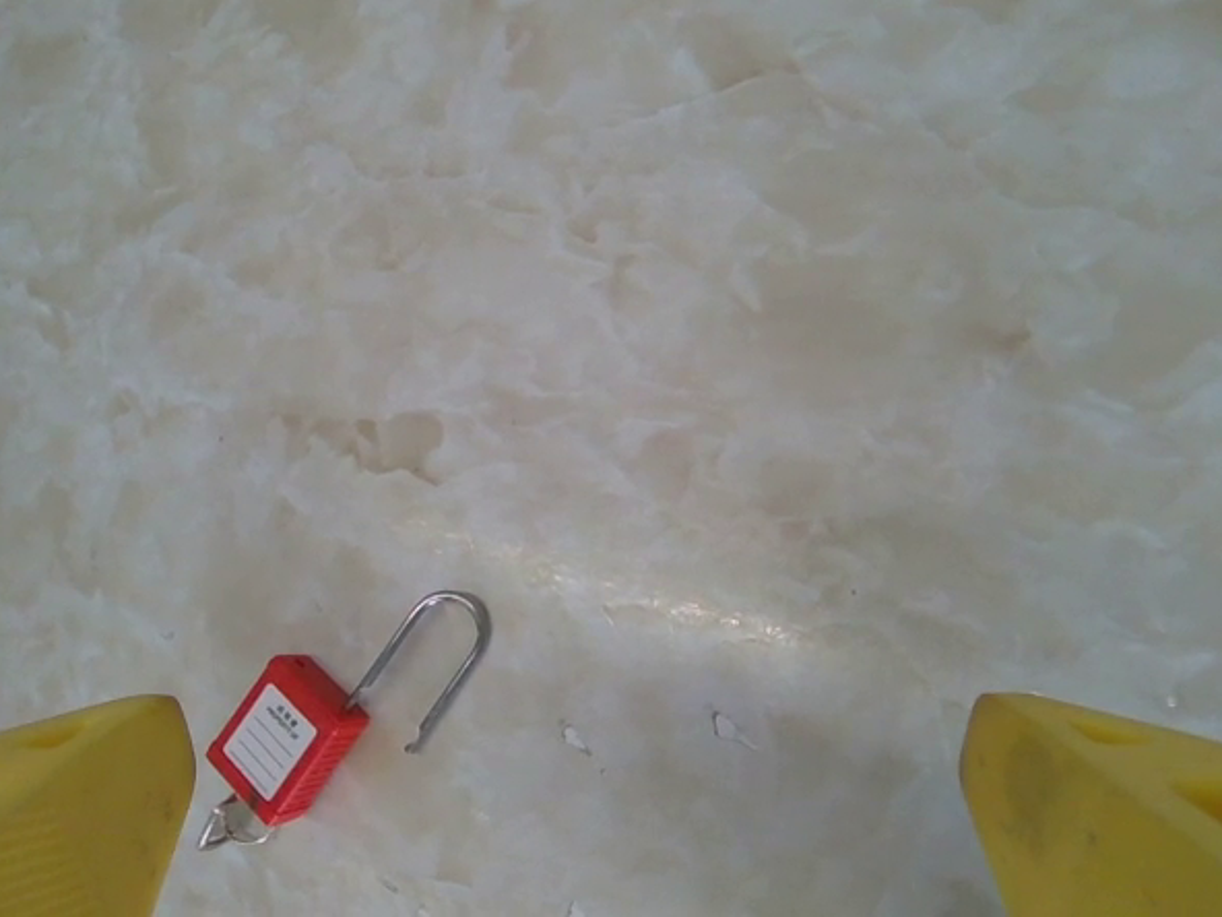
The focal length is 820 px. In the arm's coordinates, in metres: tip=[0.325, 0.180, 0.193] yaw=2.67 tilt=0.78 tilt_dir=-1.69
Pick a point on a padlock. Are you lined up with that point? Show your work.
Padlock: at (294, 730)
Going straight down, the gripper lands at: (758, 681)
Offset right in the image ~ -0.158 m
Offset up in the image ~ -0.016 m
Image right, in the arm's axes = (cos(yaw), sin(yaw)) = (cos(2.67), sin(2.67)) = (-0.891, 0.454)
Image up, in the arm's axes = (-sin(yaw), cos(yaw)) = (-0.454, -0.891)
Move = offset right * image right + offset up * image up = -0.158 * (-0.891, 0.454) + (-0.016) * (-0.454, -0.891) = (0.148, -0.057) m
Target = tip + move = (0.325, 0.180) + (0.148, -0.057) = (0.473, 0.123) m
Distance to move = sqrt(0.148**2 + (-0.057)**2) = 0.159 m
Lined up (within 0.02 m)? 0.159 >= 0.02, so no
